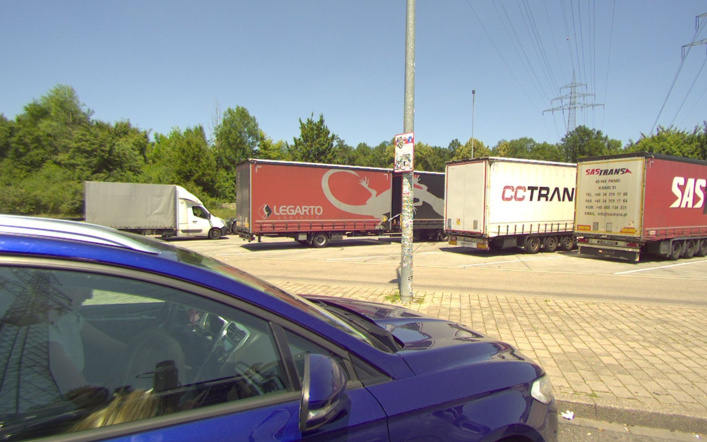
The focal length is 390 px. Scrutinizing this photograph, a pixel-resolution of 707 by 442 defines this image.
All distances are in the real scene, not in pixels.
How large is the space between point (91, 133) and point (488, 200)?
38.3 meters

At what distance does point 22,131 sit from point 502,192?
47.1 m

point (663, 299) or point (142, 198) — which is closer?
point (663, 299)

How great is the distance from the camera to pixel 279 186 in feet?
58.9

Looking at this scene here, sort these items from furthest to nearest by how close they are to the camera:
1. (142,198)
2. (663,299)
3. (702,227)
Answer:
(142,198)
(702,227)
(663,299)

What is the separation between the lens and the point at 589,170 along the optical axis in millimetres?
15701

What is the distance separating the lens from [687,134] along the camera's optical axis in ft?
120

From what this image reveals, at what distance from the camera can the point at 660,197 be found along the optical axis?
49.0 feet

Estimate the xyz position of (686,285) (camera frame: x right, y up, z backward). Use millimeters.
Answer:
(8144, -1514, -9353)

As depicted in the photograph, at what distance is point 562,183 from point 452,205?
5697mm

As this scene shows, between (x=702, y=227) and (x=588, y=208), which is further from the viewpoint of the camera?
(x=702, y=227)

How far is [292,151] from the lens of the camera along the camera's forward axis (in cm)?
4693

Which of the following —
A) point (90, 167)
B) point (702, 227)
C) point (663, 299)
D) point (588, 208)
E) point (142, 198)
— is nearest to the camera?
point (663, 299)

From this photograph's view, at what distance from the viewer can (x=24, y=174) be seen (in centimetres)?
3912

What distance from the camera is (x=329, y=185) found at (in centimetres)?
1928

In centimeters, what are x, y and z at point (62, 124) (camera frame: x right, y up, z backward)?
(-3069, 971, -4101)

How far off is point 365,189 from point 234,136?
24915mm

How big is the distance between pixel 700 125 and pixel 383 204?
115ft

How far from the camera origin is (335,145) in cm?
4759

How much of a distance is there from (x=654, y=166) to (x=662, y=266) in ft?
12.5

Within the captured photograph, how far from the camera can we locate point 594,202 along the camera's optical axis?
1553cm

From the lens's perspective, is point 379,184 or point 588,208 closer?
point 588,208

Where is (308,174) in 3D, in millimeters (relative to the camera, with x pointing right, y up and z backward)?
(-2165, 2170, -18694)
